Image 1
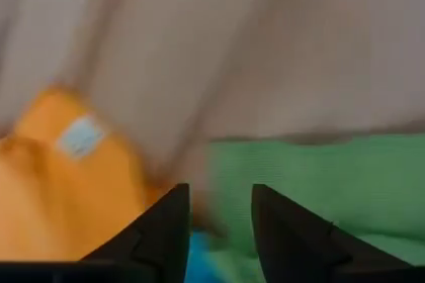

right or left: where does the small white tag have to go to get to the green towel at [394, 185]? right
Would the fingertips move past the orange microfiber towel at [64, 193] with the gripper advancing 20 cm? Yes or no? yes
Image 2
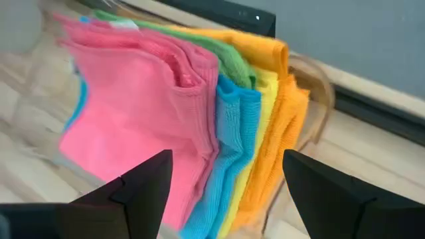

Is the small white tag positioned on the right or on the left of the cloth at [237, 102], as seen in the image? left
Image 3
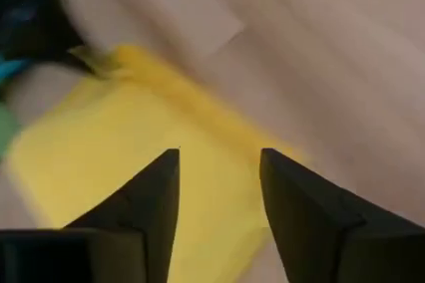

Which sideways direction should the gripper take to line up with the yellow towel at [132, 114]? left
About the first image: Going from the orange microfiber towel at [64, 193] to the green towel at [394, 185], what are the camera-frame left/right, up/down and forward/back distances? right: 20.2 cm, up: 1.0 cm, back: 4.1 cm
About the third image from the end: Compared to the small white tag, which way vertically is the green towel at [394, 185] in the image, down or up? down
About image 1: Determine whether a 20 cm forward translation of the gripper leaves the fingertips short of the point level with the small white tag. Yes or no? no
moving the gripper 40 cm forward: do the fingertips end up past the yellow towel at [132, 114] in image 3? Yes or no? yes
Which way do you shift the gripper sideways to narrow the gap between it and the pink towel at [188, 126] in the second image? left
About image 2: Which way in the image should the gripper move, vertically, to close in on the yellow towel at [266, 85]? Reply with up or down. up
